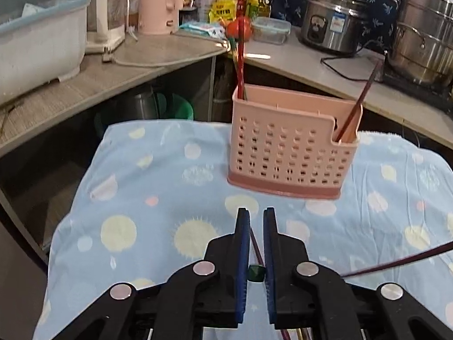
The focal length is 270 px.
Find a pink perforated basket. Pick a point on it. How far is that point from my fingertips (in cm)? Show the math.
Where the fingertips would meet: pixel (255, 215), depth ≈ 13.1 cm
Pink perforated basket: pixel (283, 150), depth ≈ 38.0 cm
Forward = object depth − fingertip depth = 38.0 − 13.1 = 24.9 cm
Right of the fingertips ≈ 3.9 cm
Down from the fingertips ≈ -2.8 cm
Total distance = √(forward² + right² + down²) = √(24.9² + 3.9² + (-2.8)²) = 25.4 cm
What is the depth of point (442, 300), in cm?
27.4
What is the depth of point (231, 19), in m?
1.012
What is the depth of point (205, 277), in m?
0.071
